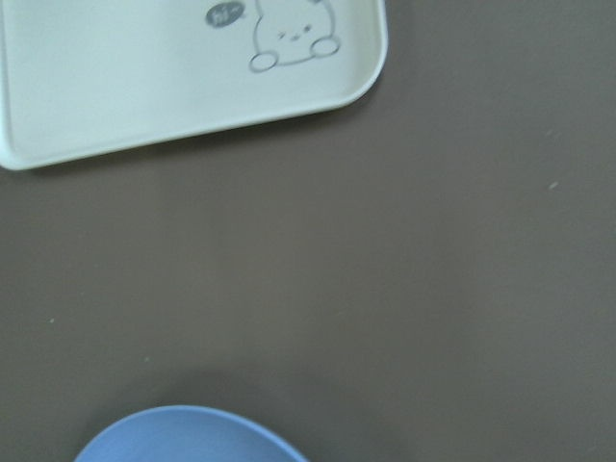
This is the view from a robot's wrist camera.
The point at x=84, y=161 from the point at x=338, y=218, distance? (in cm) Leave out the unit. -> 20.5
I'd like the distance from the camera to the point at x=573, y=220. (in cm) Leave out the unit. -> 25.8
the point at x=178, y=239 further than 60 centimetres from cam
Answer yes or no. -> no
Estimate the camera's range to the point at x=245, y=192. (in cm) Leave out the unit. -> 30.9
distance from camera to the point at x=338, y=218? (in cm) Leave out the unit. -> 29.2
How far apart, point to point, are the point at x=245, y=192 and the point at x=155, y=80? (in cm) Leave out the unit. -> 11.1
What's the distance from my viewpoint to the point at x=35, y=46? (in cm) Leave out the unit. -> 35.7
